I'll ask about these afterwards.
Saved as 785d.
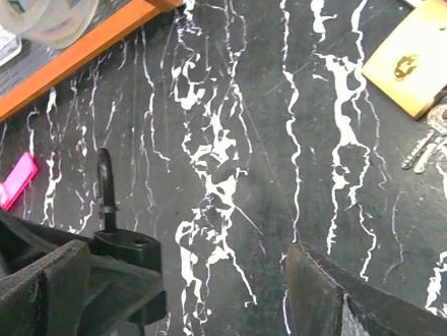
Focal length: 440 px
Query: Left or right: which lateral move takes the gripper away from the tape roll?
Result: right
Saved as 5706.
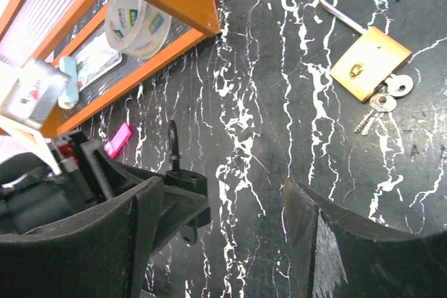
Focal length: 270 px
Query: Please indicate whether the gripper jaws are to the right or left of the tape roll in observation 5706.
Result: right
